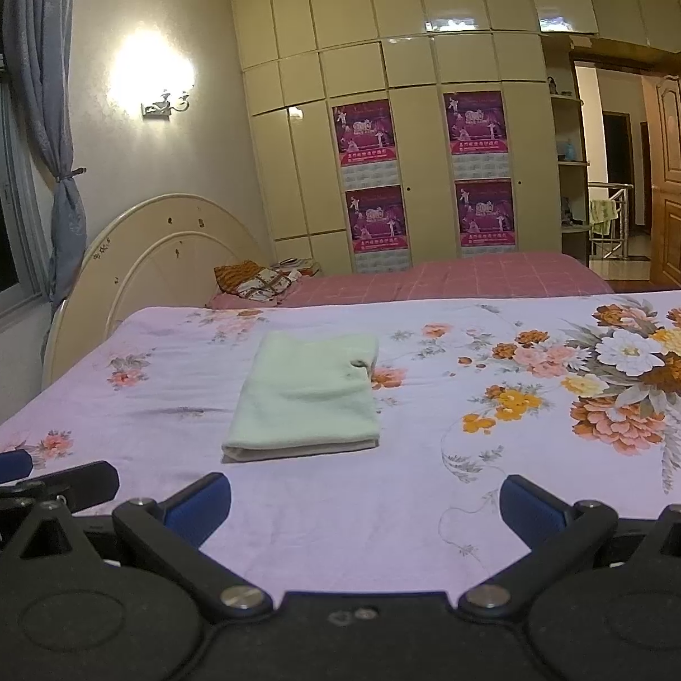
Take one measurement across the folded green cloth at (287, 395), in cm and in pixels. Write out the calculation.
Actual span ~ 17.9 cm
Edge pixels: (238, 397), (372, 393)
Span in pixels = sqrt((372 - 238)**2 + (397 - 393)**2) = 134 px
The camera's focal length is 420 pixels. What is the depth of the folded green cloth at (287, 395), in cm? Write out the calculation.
Distance from the camera = focal length * actual span / span in pixels = 420 * 17.9 / 134 = 56.1 cm
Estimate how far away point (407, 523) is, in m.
0.361
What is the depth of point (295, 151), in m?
2.617
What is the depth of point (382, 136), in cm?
250.7
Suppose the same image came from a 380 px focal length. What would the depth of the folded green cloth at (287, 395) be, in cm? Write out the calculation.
Distance from the camera = focal length * actual span / span in pixels = 380 * 17.9 / 134 = 50.8 cm
